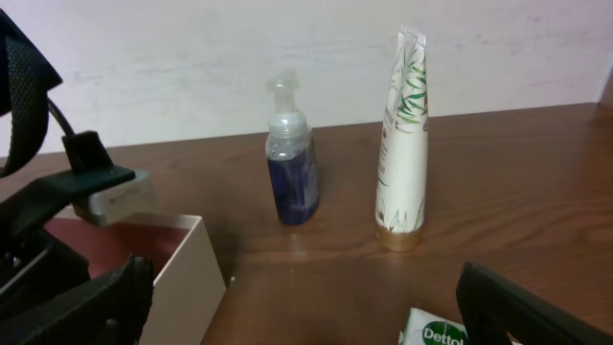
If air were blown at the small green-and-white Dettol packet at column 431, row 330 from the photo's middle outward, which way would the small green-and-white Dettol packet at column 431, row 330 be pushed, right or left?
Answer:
Right
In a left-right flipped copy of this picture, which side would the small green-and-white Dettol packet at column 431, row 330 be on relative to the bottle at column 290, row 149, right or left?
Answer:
Left
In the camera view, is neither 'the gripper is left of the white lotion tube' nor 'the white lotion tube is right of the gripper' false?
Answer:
Yes
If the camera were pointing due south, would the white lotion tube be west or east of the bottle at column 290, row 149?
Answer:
West
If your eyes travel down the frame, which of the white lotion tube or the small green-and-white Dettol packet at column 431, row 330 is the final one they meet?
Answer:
The small green-and-white Dettol packet
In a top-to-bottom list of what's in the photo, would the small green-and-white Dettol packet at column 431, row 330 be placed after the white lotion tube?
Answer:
Yes
